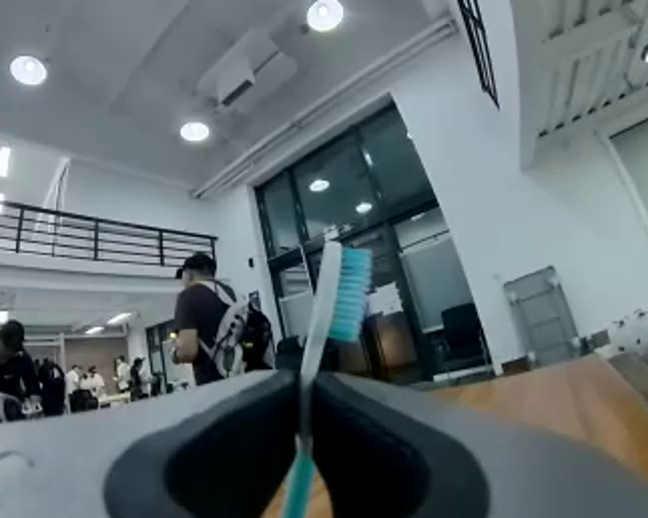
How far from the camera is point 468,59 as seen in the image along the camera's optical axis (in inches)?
149.06

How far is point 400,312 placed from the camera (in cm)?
463.1

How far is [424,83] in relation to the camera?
419.0cm

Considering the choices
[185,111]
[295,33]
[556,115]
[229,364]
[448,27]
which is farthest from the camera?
[185,111]

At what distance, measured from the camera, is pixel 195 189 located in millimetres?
6464

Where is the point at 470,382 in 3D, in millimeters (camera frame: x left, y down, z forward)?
(-1907, 1637, 3681)

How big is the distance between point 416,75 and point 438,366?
14.838 feet

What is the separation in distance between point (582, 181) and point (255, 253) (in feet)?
17.933

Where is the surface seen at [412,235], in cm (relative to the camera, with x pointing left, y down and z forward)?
(-138.5, -34.7, 464.2)

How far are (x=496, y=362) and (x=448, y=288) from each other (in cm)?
123.3

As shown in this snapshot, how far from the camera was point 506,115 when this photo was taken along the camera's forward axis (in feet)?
8.785

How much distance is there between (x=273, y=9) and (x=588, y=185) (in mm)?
5266

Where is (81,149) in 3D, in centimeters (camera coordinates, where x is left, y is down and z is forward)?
(455.0, -195.2, 443.9)

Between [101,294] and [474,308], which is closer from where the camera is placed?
[474,308]

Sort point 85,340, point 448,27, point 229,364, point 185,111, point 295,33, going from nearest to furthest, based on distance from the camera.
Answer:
point 229,364
point 448,27
point 295,33
point 185,111
point 85,340

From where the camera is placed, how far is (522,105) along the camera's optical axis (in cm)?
205.9

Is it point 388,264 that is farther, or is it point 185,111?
point 185,111

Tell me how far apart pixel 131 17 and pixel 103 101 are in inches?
76.01

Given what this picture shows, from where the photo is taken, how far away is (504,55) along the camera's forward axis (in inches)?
67.13

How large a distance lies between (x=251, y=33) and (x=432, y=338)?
5257 millimetres

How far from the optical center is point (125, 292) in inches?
180.73

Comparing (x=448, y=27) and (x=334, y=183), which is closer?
(x=448, y=27)

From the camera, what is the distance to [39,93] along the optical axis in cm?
363.7
